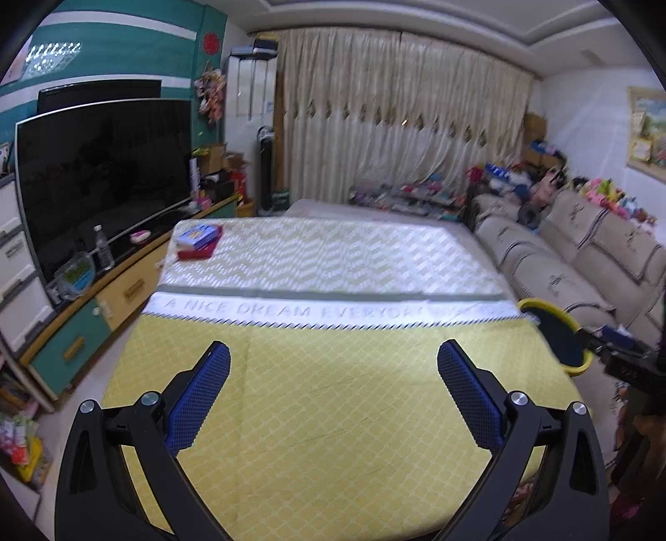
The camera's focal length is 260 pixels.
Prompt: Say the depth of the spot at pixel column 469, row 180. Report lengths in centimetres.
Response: Maybe 250.8 cm.

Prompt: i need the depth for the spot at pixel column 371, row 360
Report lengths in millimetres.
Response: Around 264 mm.

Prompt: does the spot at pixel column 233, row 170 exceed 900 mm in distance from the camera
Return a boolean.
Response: True

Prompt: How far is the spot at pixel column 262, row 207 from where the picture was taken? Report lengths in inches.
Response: 97.8 in.

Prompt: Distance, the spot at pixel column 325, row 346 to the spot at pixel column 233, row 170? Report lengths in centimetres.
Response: I get 231.5 cm.

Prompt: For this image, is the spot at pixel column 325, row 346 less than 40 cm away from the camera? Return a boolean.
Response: True

